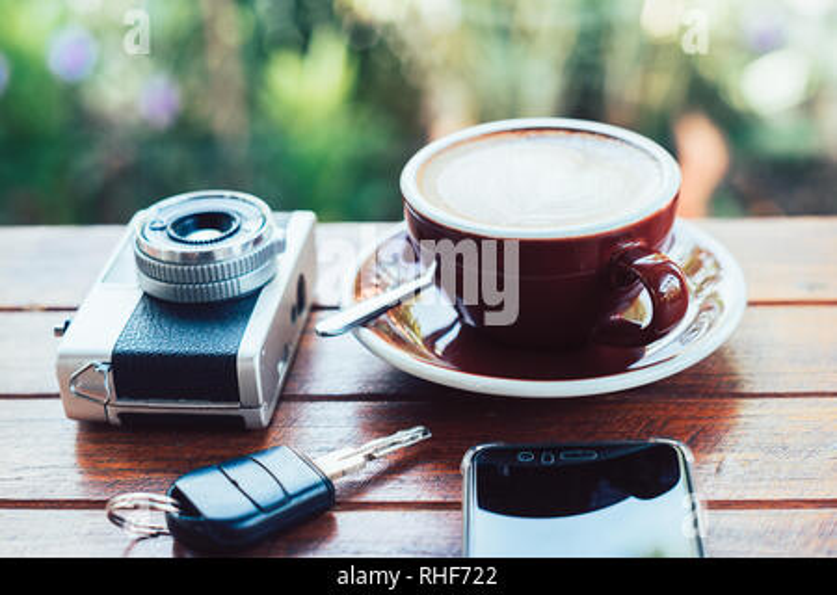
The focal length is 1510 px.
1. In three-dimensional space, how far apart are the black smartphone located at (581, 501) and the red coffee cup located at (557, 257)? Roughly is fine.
Looks like 9 cm.
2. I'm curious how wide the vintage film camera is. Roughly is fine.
About 12 cm across.
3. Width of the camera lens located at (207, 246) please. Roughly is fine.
Somewhere near 6 cm.
